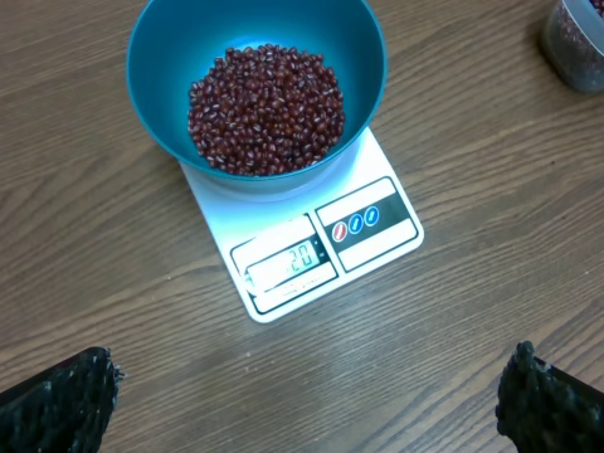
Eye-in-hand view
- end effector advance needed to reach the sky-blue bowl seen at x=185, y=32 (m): 0.261
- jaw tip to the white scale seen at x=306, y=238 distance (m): 0.225
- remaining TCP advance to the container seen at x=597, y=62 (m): 0.284
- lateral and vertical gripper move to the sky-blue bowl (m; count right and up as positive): -0.095, 0.070
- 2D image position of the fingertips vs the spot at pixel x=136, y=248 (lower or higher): lower
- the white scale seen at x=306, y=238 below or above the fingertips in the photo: above
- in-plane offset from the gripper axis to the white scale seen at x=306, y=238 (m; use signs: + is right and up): -0.006, -0.076
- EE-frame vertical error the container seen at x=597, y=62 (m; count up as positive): 0.048
